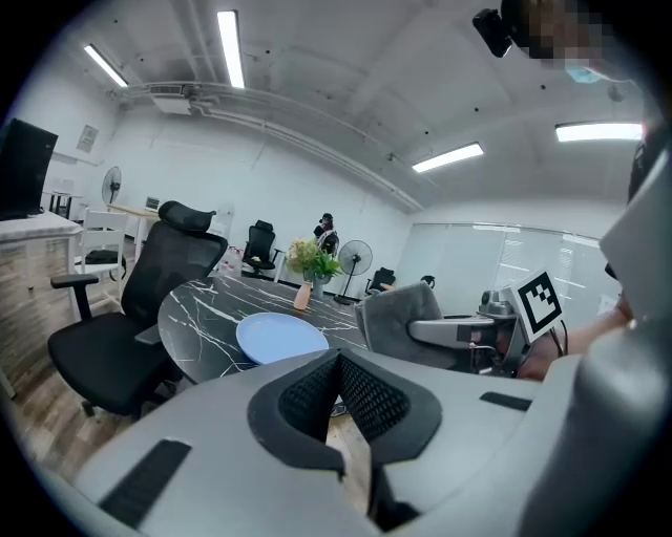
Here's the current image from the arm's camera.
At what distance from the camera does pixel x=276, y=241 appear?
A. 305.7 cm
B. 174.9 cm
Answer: A
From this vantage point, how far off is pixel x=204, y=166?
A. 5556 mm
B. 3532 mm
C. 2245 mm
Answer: C
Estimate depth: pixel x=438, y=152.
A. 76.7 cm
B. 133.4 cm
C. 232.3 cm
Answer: C
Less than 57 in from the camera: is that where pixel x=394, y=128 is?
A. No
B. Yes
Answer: A
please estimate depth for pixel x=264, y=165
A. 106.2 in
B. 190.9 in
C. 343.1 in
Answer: A
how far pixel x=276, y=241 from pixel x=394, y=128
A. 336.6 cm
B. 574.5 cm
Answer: A
